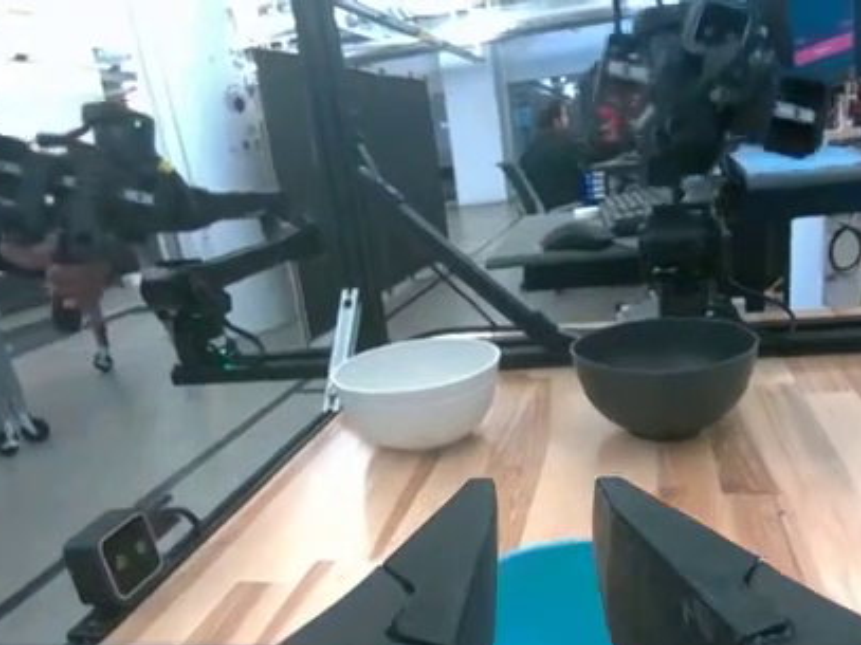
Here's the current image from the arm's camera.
> Suppose a fan blew on the black top bowl seen at (661, 400) from the side that faces away from the centre of the picture. Which way would it get pushed, right or left?
Left.
> If the hand sits mid-frame, which side of it, left or right, has more room to spare because of the black top bowl seen at (661, 400)?
Left.
